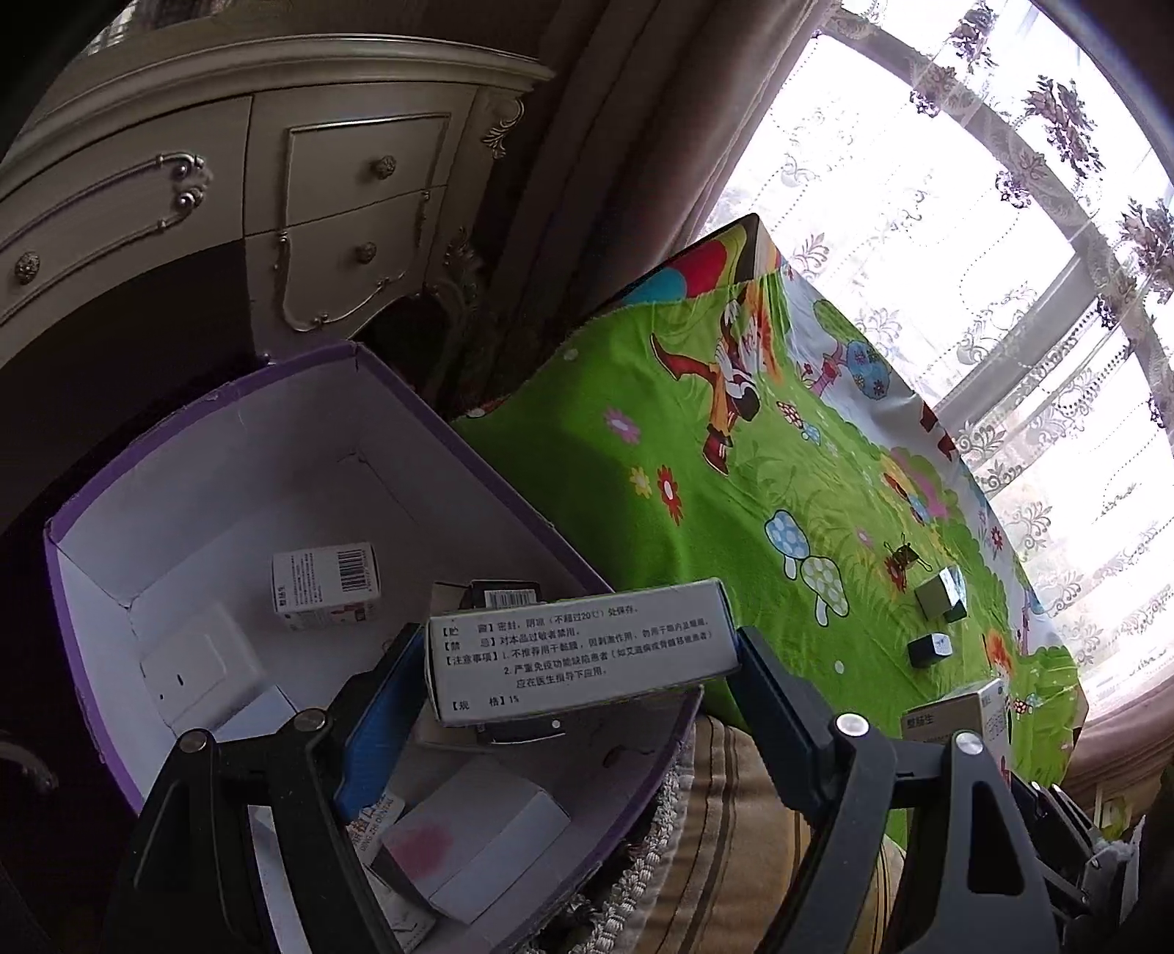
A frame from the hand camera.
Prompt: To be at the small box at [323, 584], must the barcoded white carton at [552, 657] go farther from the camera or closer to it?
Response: farther

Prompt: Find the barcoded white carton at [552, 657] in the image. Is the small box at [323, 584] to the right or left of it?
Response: left

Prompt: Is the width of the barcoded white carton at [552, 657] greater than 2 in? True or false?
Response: false

